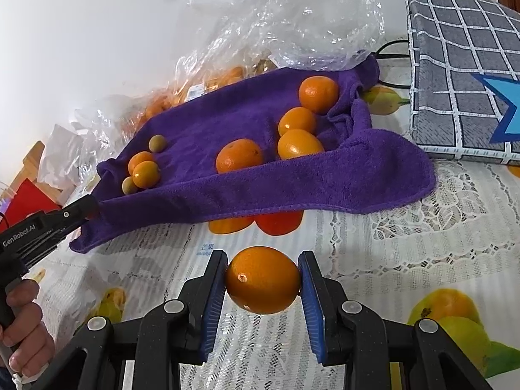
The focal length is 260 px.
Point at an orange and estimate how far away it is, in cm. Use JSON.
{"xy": [263, 279], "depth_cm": 10.1}
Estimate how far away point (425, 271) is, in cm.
11.5
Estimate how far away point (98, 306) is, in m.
0.193
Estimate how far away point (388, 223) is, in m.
0.147
